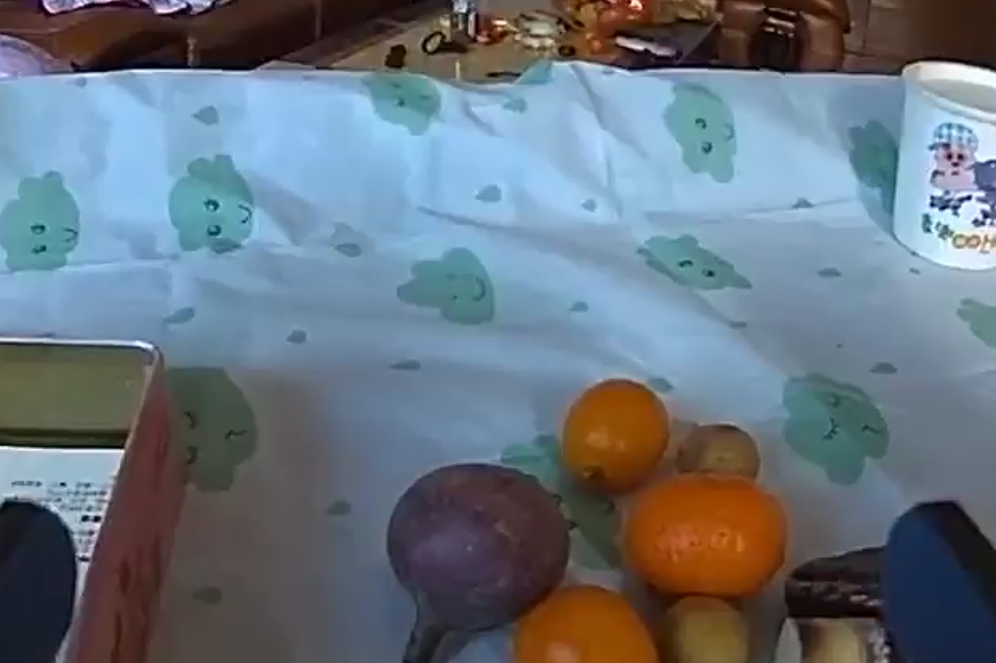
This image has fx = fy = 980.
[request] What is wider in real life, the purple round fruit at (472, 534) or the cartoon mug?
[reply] the cartoon mug
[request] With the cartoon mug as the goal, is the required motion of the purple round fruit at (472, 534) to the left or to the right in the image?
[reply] right
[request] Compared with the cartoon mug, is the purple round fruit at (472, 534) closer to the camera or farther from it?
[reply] closer
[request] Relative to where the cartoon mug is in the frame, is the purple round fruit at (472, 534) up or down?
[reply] down
